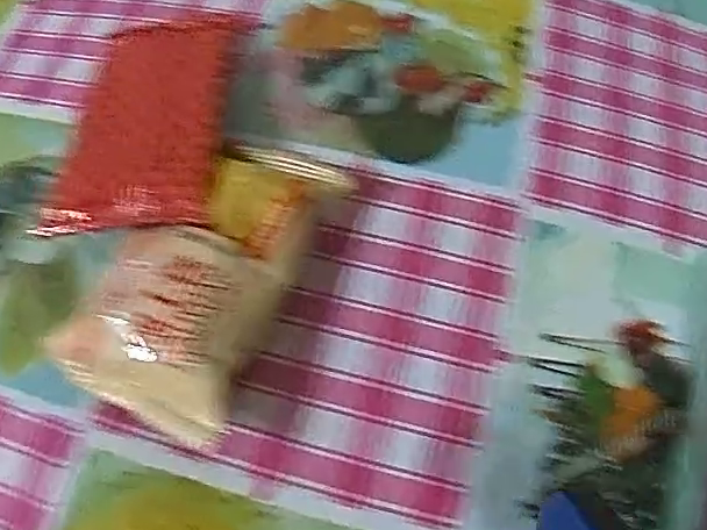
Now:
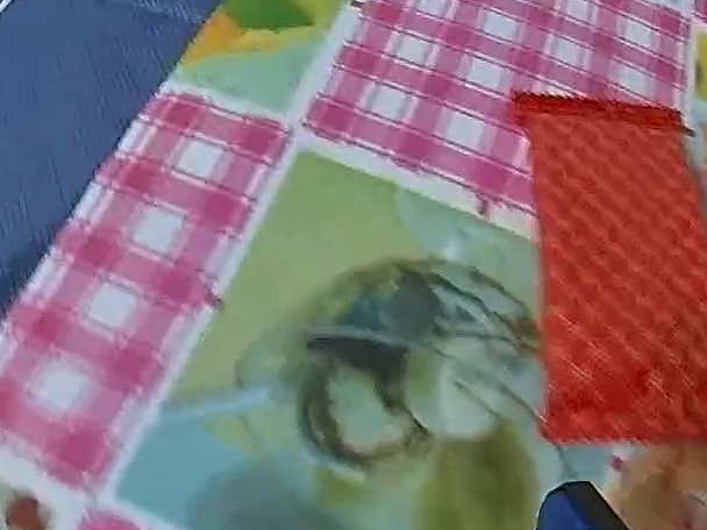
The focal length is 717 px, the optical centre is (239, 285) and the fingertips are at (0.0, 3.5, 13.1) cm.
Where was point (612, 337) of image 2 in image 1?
[97, 173]
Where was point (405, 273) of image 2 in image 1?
[17, 169]
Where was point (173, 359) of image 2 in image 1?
out of view
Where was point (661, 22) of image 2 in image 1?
out of view
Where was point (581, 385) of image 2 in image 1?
[67, 207]
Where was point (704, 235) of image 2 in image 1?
[204, 94]
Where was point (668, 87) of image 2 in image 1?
out of view
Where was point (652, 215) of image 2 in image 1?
[167, 91]
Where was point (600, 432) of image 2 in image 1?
[72, 233]
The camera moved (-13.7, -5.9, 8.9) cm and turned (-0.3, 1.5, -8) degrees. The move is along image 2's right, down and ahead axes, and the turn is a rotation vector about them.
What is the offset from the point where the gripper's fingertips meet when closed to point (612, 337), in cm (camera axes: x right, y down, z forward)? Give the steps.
Same point in image 1: (97, 173)
Lens distortion: too large to triangulate
Depth by eye: about 14.8 cm
Right of the camera: about 8.5 cm
Down from the camera: about 1.2 cm
Offset = (right, down, depth) - fingertips = (8.5, 1.2, 14.8) - (0.0, 3.5, 13.1) = (8.5, -2.3, 1.7) cm
Between the fingers? no
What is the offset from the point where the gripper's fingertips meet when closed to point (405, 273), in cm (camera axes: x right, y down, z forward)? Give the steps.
Same point in image 1: (17, 169)
Lens distortion: small
With the camera's turn undone = (17, 169) rotated by (0.3, -1.5, 8) degrees = (15, 133)
Disparity in x = 15 - 405 = -390 px
Pixels from centre = 15 - 239 = -224 px
Depth = (focal length * move right - pixels from centre * move ahead) / disparity = (717 * (-13.7) - (-224) * 8.9) / (-390) = (-9822.9 - (-1993.6)) / (-390) = -7829.3 / (-390) = 20.1 cm
Right of the camera = (x - centre x) * depth / focal length = (405 - 239) * 20.1 / 717 = 4.7 cm
Down from the camera = (y - centre y) * depth / focal length = (273 - 285) * 20.1 / 717 = -0.3 cm
Offset = (right, down, depth) - fingertips = (4.7, -0.3, 20.1) - (0.0, 3.5, 13.1) = (4.7, -3.8, 7.0) cm
Between the fingers? no
